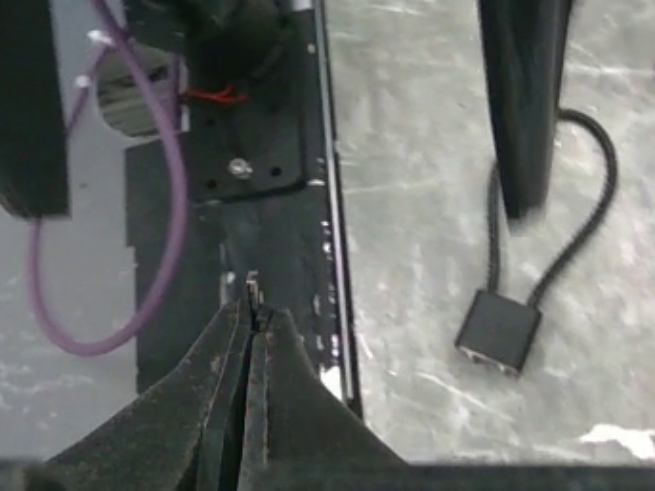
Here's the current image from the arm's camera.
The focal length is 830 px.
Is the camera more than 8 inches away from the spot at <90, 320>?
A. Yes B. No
A.

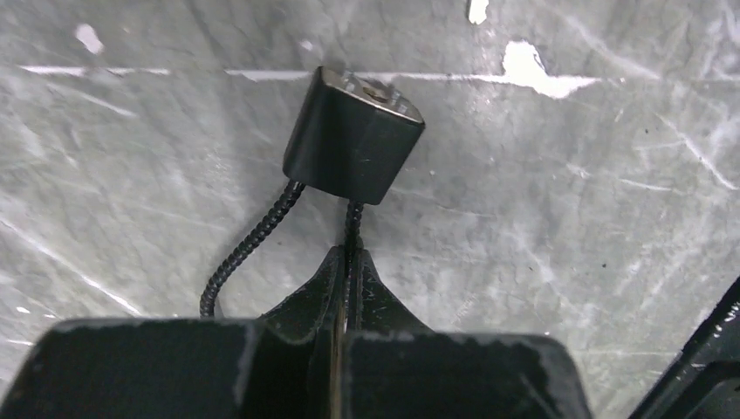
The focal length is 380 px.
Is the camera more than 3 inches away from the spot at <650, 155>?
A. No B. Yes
B.

